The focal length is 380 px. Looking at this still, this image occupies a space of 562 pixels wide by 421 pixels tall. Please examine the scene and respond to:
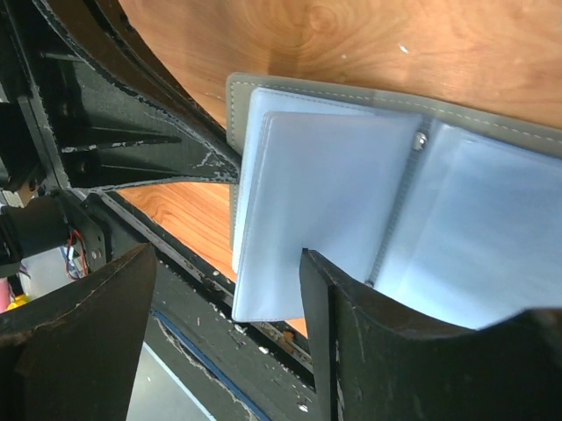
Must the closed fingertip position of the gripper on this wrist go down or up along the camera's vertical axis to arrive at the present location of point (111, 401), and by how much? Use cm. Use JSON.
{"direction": "down", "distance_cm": 3.4}

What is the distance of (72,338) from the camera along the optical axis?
73 mm

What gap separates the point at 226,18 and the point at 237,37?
1.2cm

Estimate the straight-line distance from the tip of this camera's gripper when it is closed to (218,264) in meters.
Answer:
0.117

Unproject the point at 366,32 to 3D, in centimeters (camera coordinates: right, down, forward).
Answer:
(3.3, -7.0, 15.1)

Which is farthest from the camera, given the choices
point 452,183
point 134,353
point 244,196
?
point 244,196

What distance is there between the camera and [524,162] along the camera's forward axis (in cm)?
12.2

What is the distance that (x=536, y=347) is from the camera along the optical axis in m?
0.036

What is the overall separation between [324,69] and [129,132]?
8.9 centimetres

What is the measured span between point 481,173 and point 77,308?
0.127 meters

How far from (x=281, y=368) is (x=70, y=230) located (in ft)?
0.971

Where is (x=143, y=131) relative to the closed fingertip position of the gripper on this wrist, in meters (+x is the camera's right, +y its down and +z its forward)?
(-0.037, -0.051, 0.009)

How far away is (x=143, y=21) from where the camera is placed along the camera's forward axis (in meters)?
0.237

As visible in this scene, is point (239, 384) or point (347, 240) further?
point (239, 384)

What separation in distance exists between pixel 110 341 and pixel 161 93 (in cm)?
9.8

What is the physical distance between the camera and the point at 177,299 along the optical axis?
31.5cm

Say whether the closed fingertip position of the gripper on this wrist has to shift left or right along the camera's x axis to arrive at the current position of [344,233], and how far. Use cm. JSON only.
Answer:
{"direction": "right", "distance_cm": 4.7}

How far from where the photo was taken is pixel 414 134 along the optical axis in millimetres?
145

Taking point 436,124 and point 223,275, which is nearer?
point 436,124

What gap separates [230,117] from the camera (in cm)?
16.3

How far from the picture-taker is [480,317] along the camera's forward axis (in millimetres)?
145

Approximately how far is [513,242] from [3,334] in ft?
0.468

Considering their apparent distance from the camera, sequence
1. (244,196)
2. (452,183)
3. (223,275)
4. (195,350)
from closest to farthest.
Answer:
(452,183)
(244,196)
(223,275)
(195,350)

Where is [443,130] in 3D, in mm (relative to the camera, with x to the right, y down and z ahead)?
(56, -28, 138)

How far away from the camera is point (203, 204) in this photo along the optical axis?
253 millimetres

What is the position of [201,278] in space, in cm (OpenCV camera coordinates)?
(-6.4, 5.4, 29.6)

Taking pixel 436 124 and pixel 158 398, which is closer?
pixel 436 124
